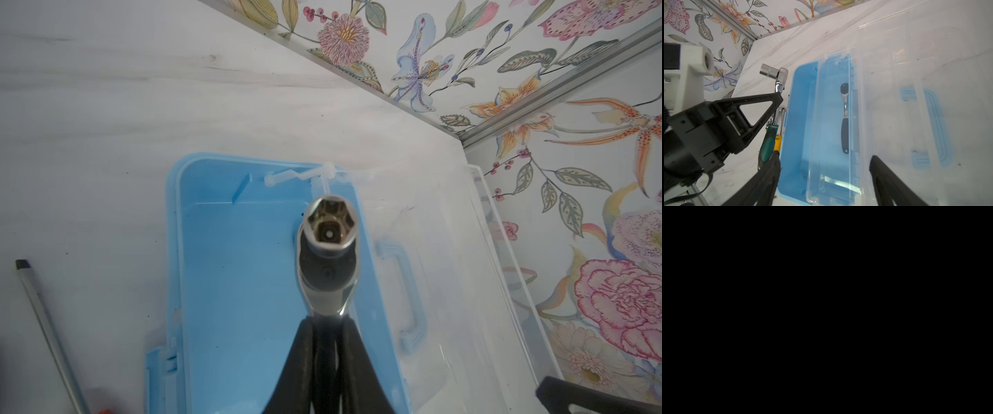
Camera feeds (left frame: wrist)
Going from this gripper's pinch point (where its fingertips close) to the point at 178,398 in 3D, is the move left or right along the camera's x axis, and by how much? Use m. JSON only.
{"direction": "left", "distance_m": 0.073}

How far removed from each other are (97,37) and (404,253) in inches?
16.25

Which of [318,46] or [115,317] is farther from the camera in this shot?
[318,46]

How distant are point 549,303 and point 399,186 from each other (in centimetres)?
43.2

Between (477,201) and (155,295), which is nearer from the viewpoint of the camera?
(155,295)

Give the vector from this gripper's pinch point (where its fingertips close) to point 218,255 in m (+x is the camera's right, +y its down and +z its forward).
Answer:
(-0.096, -0.005, 0.111)

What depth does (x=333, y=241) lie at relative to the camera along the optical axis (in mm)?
89

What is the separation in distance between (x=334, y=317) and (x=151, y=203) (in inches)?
7.38

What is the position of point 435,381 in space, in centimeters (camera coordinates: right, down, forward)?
(14.0, 21.9, 30.1)

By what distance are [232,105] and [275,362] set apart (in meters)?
0.252

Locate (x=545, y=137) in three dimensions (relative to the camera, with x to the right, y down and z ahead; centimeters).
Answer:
(50.9, -13.9, 54.1)

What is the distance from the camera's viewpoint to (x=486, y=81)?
50.1cm

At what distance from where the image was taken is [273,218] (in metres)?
0.245

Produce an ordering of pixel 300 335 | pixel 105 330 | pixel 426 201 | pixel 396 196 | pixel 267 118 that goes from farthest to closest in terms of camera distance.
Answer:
pixel 426 201
pixel 396 196
pixel 267 118
pixel 105 330
pixel 300 335

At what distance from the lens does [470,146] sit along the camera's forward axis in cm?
67.3

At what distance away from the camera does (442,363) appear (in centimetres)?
31.9

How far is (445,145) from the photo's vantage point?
0.556m

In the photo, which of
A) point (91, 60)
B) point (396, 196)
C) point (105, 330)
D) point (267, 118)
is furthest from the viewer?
point (396, 196)

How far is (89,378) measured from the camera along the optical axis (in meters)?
0.145

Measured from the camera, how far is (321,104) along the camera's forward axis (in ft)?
1.166

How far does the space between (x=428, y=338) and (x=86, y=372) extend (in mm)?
347

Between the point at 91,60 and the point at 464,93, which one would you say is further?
the point at 464,93

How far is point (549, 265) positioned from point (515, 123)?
1.074 ft

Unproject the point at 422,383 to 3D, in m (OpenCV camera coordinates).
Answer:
(0.119, 0.212, 0.289)

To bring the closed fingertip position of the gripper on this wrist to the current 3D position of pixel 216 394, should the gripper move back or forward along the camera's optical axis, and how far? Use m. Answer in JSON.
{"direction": "forward", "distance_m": 0.080}

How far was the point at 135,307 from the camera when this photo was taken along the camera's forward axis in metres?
0.168

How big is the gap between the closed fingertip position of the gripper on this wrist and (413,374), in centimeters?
26.4
